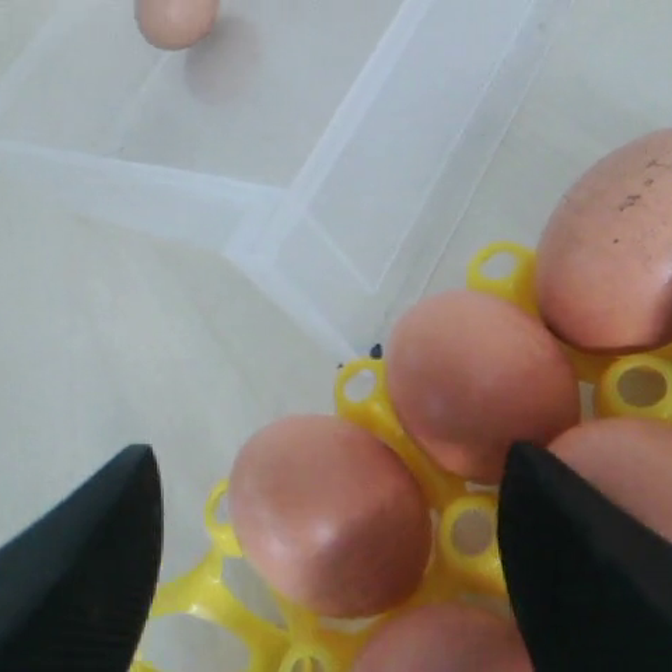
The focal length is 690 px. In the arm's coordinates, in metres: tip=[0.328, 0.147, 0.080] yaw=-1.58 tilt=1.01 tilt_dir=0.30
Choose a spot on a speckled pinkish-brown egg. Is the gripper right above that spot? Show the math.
Speckled pinkish-brown egg: pixel (329, 511)
Where the gripper would land: (404, 545)
Gap right in the image ≈ -0.012 m
Gap up in the image ≈ 0.006 m
Image right, in the arm's axes = (cos(yaw), sin(yaw)) = (cos(-1.58), sin(-1.58)) = (-0.009, -1.000)
Image up, in the arm's axes = (-sin(yaw), cos(yaw)) = (1.000, -0.009)
Move = gap right × image right + gap up × image up = -0.012 × (-0.009, -1.000) + 0.006 × (1.000, -0.009) = (0.006, 0.012) m
Target = tip + move = (0.328, 0.147) + (0.006, 0.012) = (0.334, 0.159) m
Distance to move = √(0.006² + 0.012²) = 0.013 m
Lined up (within 0.02 m)? 0.013 < 0.02, so yes
